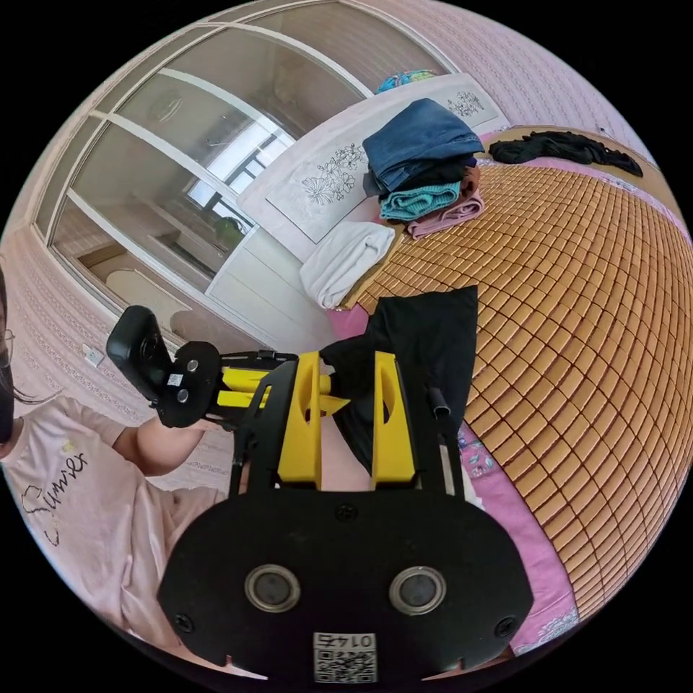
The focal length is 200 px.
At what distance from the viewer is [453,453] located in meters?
0.064

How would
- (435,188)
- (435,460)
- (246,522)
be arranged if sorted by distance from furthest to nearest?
(435,188) → (435,460) → (246,522)

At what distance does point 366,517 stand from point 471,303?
327 millimetres

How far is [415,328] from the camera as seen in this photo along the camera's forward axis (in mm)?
324

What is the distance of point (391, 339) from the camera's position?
1.131 ft

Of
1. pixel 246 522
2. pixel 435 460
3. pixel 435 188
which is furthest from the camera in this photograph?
pixel 435 188

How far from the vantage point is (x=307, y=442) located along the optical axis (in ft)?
0.224

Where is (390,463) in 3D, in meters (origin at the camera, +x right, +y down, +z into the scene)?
(0.016, 0.037, 0.061)

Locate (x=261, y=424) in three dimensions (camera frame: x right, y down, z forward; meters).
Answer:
(-0.032, 0.028, 0.073)

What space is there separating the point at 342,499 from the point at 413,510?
20 millimetres

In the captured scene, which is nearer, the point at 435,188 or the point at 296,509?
the point at 296,509

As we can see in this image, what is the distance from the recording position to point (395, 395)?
0.280 feet

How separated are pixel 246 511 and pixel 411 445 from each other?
5.8 centimetres

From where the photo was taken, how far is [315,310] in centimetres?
122.4

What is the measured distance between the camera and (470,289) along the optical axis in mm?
292

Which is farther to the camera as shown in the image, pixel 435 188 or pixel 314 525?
pixel 435 188

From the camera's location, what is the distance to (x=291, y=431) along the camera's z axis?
7.2 centimetres

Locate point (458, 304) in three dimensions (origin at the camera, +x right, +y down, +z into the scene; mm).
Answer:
(183, -79, 290)

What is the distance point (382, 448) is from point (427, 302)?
32.3 cm

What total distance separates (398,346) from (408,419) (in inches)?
10.42

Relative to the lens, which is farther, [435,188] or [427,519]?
[435,188]

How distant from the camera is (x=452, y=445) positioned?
0.066m
